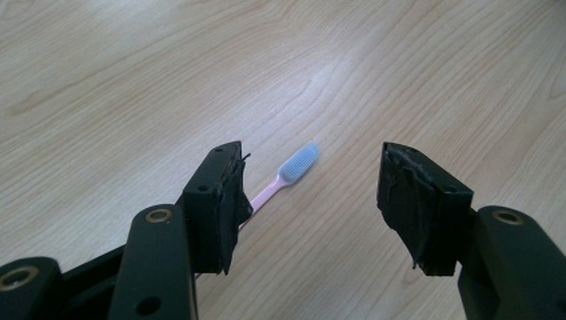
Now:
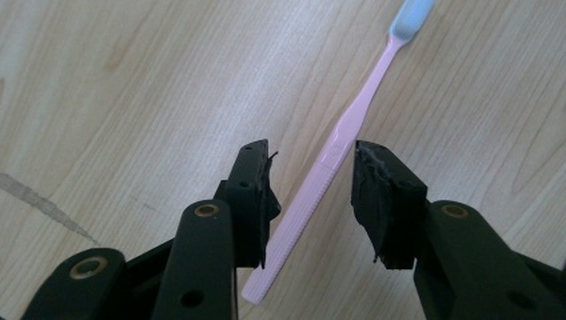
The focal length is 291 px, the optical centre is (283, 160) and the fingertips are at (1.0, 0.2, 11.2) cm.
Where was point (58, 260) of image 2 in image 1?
out of view
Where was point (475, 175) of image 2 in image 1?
out of view
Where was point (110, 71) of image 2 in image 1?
[12, 114]
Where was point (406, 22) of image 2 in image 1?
[292, 167]
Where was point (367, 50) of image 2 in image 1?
[257, 179]
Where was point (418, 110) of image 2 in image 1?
[284, 245]
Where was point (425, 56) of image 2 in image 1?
[302, 200]
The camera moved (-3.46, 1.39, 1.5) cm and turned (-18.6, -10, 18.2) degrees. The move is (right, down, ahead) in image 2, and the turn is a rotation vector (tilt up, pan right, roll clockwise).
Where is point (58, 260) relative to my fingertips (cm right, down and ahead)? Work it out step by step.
Same point in image 1: out of view, so can't triangulate
Depth ≈ 16.6 cm
Right of the camera ≈ -13.0 cm
Down from the camera ≈ 5.8 cm
Offset = (right, down, depth) − fingertips = (-13.0, 5.8, 16.6) − (1.0, 0.2, 11.2) = (-14.0, 5.6, 5.4) cm
If I closed now, would that point be between the fingertips? no
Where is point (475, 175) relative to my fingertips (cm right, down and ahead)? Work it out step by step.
Same point in image 1: out of view, so can't triangulate
Depth ≈ 14.9 cm
Right of the camera ≈ 10.0 cm
Down from the camera ≈ 0.8 cm
Offset = (right, down, depth) − fingertips = (10.0, 0.8, 14.9) − (1.0, 0.2, 11.2) = (9.0, 0.6, 3.7) cm
If I closed now, would that point be between the fingertips? no
